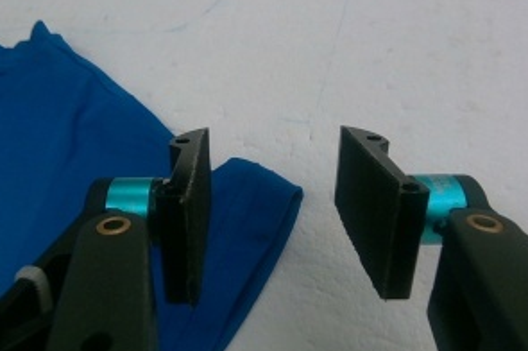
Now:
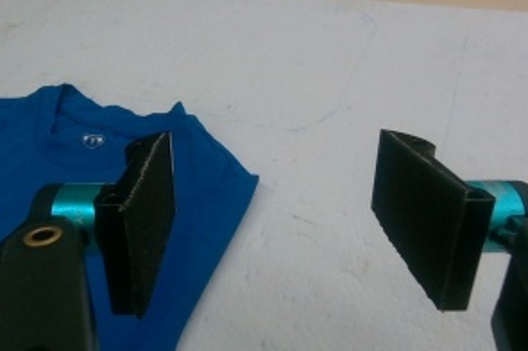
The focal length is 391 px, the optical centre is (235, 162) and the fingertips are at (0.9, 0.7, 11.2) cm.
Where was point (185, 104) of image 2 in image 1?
[48, 23]
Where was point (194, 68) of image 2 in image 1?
out of view
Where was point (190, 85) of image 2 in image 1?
[66, 2]
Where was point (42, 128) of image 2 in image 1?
out of view
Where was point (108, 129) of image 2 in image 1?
out of view
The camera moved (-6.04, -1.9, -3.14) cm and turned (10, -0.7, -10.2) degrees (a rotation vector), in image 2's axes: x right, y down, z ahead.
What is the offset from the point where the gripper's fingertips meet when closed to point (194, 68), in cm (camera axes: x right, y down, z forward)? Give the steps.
In image 1: out of view, so can't triangulate
Depth ~ 33.7 cm
Right of the camera = (x - centre x) * depth / focal length = (194 - 235) * 33.7 / 391 = -3.5 cm
Down from the camera = (y - centre y) * depth / focal length = (68 - 162) * 33.7 / 391 = -8.1 cm
Offset = (right, down, depth) - fingertips = (-3.5, -8.1, 33.7) - (0.9, 0.7, 11.2) = (-4.4, -8.8, 22.5) cm
Between the fingers? no
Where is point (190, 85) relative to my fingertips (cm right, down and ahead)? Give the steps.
In image 1: (66, 2)
Lens distortion: small
Corrected for the turn = (66, 2) rotated by (-10, 0.7, 10.2) degrees = (104, 53)
Disparity in x = 104 - 190 = -86 px
Pixels from centre = 104 - 235 = -131 px
Depth = (focal length * move right - pixels from centre * move ahead) / disparity = (391 * (-6.04) - (-131) * (-3.14)) / (-86) = (-2361.64 - 411.34) / (-86) = -2772.98 / (-86) = 32.2 cm
Right of the camera = (x - centre x) * depth / focal length = (190 - 235) * 32.2 / 391 = -3.7 cm
Down from the camera = (y - centre y) * depth / focal length = (85 - 162) * 32.2 / 391 = -6.3 cm
Offset = (right, down, depth) - fingertips = (-3.7, -6.3, 32.2) - (0.9, 0.7, 11.2) = (-4.6, -7.0, 21.0) cm
Between the fingers? no
